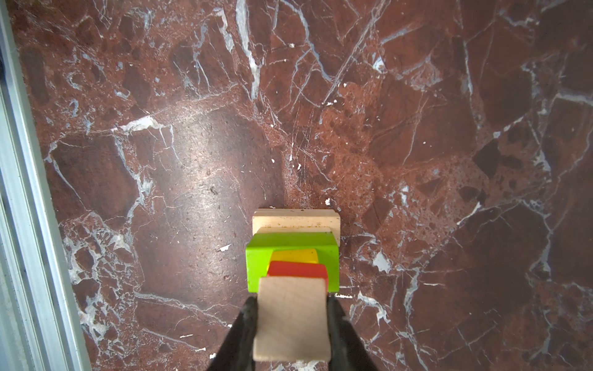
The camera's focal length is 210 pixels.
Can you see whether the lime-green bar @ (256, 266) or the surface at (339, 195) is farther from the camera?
The surface at (339, 195).
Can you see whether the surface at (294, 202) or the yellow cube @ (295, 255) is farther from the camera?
The surface at (294, 202).
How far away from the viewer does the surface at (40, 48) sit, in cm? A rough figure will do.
20 centimetres.
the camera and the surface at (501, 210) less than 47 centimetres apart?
Yes.
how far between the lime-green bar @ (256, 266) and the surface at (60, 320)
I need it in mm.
274 millimetres.
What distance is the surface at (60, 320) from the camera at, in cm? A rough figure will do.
24 centimetres.
